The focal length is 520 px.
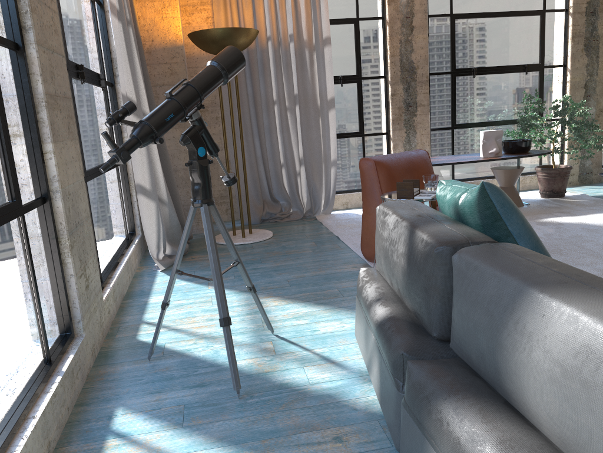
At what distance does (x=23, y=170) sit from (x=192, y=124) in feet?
2.23

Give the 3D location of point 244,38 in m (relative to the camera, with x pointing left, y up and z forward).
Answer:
(0.48, 1.58, 4.38)

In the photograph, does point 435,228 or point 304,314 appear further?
point 304,314

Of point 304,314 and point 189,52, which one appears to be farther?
point 189,52

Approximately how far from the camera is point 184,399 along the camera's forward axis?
83.0 inches

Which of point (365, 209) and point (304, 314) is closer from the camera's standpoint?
point (304, 314)

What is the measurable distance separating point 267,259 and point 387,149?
8.49ft

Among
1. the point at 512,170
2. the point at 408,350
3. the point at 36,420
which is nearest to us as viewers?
the point at 408,350

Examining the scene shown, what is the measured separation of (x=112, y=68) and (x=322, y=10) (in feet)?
7.56

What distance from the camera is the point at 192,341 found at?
2668mm

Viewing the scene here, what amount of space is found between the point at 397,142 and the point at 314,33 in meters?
1.52

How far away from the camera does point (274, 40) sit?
5301 mm

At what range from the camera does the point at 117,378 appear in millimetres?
2330

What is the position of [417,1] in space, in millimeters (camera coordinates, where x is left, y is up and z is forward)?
(-1260, 2446, 5685)

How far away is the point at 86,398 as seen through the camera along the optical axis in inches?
85.6

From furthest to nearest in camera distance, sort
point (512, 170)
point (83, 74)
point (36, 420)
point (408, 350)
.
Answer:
point (512, 170) > point (83, 74) > point (36, 420) > point (408, 350)

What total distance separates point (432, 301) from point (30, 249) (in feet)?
4.91

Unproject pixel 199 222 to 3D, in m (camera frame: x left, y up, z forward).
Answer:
(1.02, 0.04, 5.23)

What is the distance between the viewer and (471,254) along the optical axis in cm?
144

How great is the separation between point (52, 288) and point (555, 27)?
6.17m

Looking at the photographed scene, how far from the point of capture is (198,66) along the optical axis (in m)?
5.43

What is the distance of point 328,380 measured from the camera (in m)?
2.17

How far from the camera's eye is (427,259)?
1638mm
